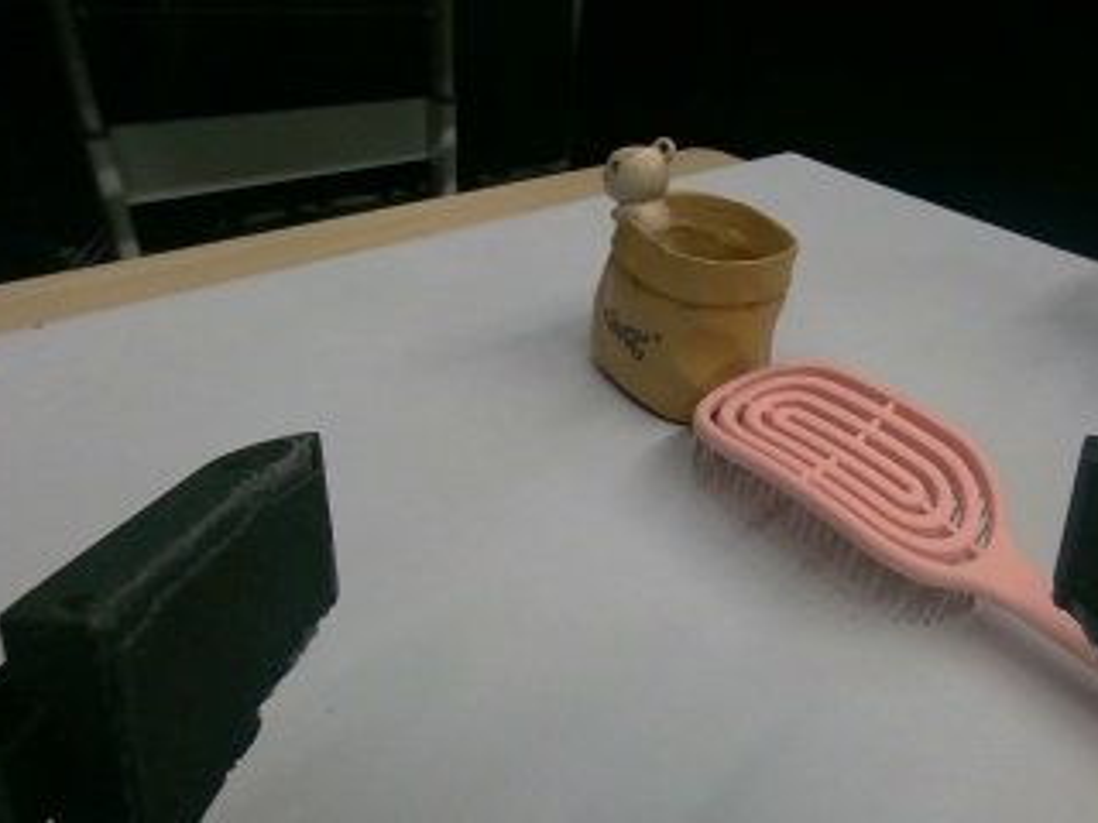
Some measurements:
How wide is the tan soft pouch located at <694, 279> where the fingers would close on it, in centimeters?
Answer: 7.5 centimeters
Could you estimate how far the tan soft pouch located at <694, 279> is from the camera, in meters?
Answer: 0.286 meters
